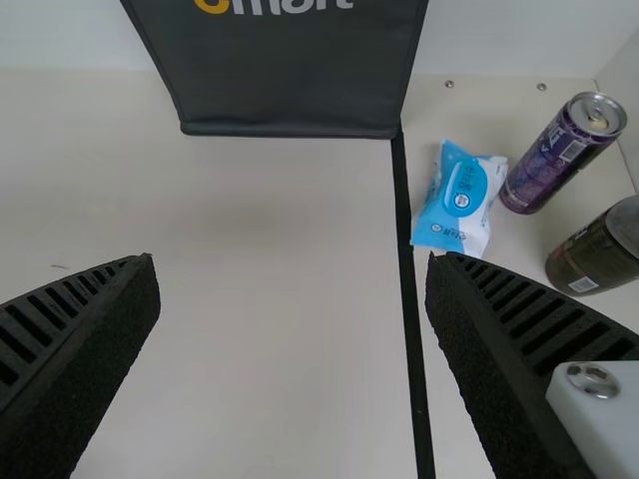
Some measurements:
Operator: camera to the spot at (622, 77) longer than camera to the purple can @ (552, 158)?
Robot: Yes.
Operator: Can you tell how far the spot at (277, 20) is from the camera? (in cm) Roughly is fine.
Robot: 40 cm.
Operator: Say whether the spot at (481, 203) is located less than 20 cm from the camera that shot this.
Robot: No.
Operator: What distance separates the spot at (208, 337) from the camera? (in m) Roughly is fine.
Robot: 0.43 m.
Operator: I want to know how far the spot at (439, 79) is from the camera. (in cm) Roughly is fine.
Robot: 60 cm.
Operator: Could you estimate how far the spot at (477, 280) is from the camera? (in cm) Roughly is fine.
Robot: 10 cm.
